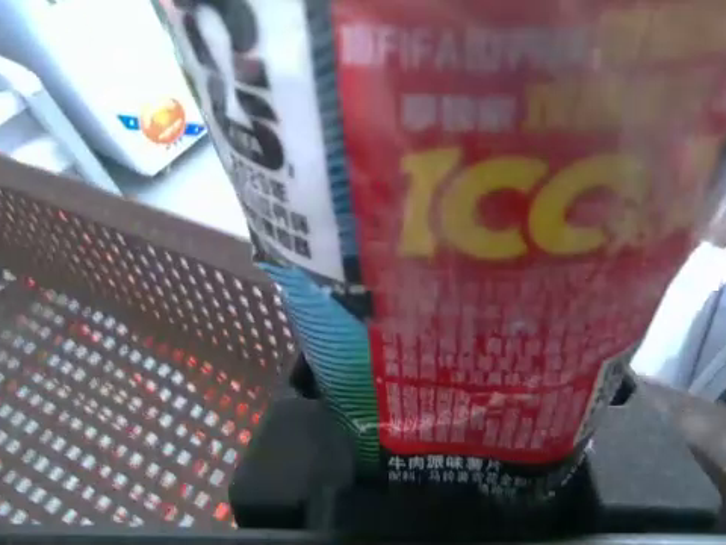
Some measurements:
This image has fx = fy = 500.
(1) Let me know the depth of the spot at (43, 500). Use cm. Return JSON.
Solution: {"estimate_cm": 24.6}
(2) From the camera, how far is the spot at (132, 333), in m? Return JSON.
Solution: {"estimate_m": 0.298}
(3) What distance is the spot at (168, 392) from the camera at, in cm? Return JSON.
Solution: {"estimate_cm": 27.2}
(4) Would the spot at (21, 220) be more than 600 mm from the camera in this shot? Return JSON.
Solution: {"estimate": false}
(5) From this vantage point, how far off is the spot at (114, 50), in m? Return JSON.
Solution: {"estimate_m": 1.234}
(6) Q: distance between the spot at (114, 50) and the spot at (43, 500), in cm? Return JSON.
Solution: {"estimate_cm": 125.4}
